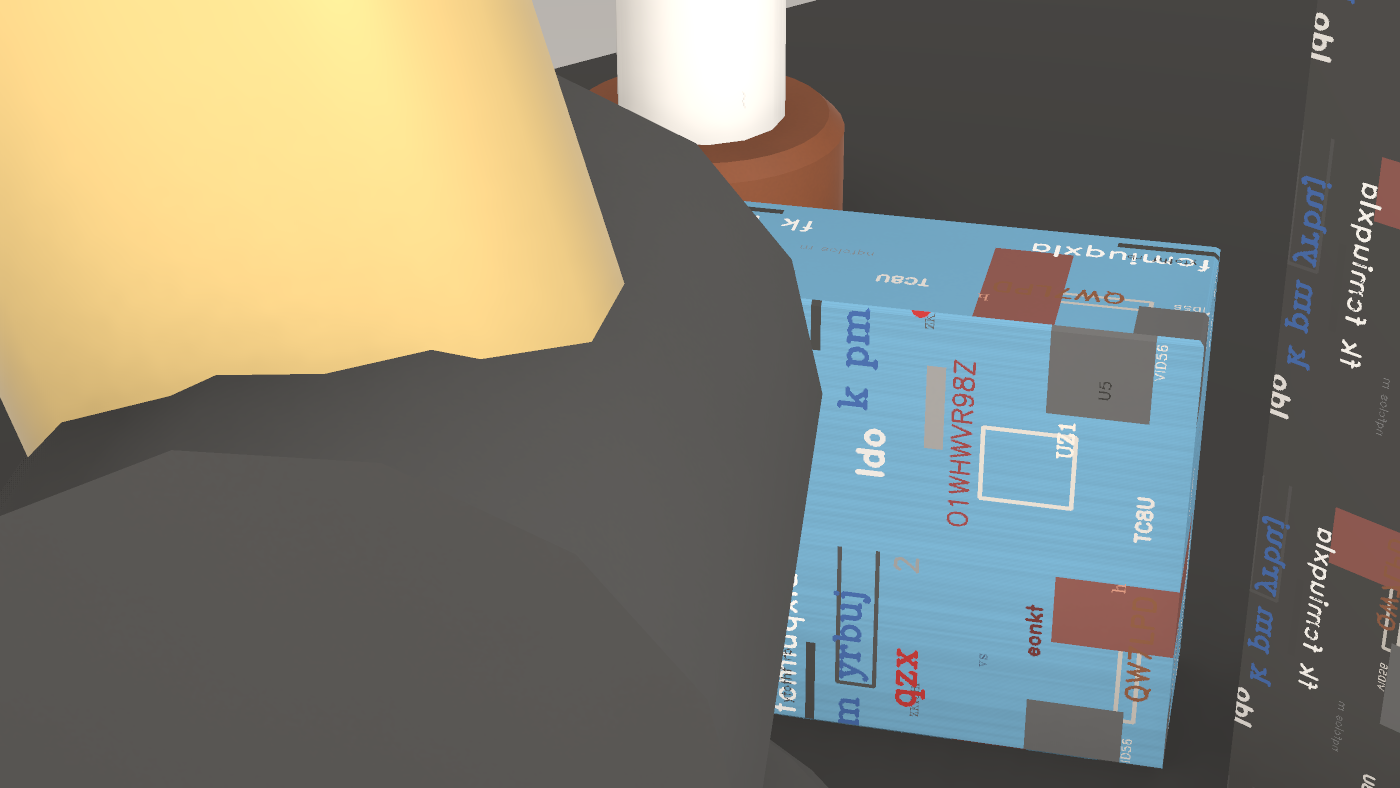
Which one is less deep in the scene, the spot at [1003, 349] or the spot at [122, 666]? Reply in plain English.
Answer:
Closer: the spot at [122, 666]
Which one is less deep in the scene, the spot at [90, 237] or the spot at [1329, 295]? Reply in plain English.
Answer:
Closer: the spot at [90, 237]
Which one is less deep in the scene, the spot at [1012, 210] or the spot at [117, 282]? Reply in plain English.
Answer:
Closer: the spot at [117, 282]
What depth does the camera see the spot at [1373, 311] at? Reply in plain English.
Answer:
402 mm or so.
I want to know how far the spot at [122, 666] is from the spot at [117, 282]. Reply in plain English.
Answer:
About 46 mm apart.
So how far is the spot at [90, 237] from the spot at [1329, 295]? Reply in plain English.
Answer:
The distance is about 204 mm.
